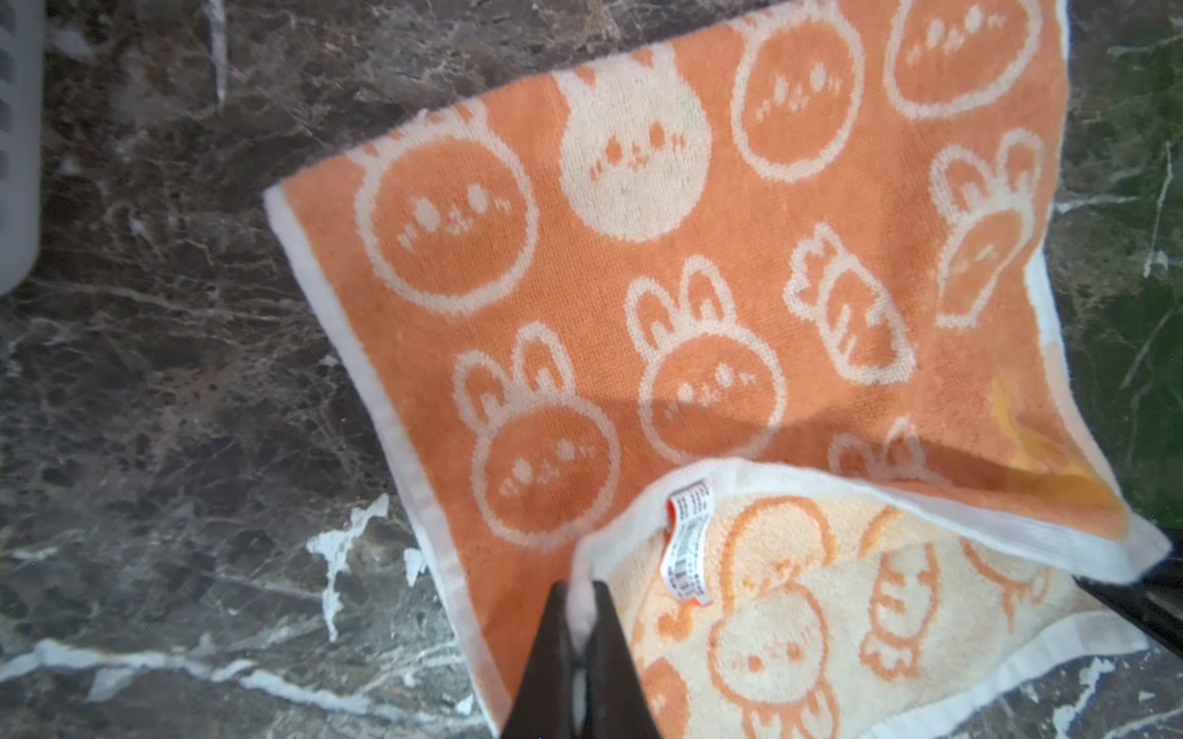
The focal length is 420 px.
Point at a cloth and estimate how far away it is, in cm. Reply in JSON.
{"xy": [679, 265], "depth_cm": 13.7}
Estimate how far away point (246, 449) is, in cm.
12.5
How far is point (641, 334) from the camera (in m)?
0.137
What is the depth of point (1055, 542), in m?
0.143
